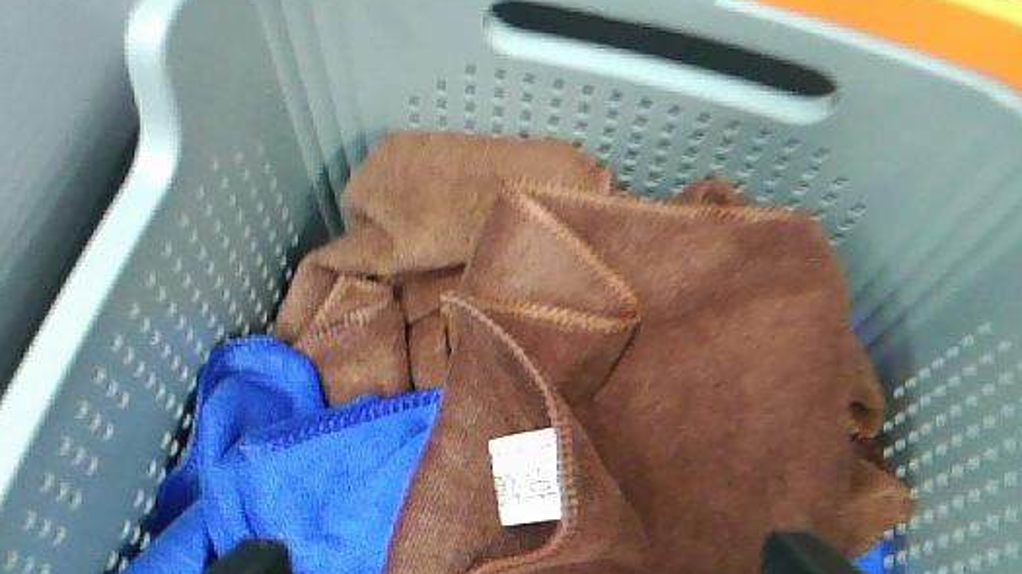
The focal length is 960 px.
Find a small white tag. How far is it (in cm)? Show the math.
Location: (526, 477)
Opposite edges: (522, 432), (533, 521)
Apparent size = √((533 − 522)² + (521 − 432)²) = 90 px
Actual size ≈ 2.5 cm
Depth = focal length × actual size ÷ apparent size = 960 × 2.5 ÷ 90 = 26.7 cm
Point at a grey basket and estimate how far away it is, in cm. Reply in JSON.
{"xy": [993, 339], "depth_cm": 29.5}
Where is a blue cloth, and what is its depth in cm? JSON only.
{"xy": [273, 473], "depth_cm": 30.4}
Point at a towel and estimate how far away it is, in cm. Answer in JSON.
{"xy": [682, 395], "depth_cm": 33.4}
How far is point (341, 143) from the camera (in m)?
0.367
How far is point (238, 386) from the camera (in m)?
0.327
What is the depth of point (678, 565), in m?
0.318
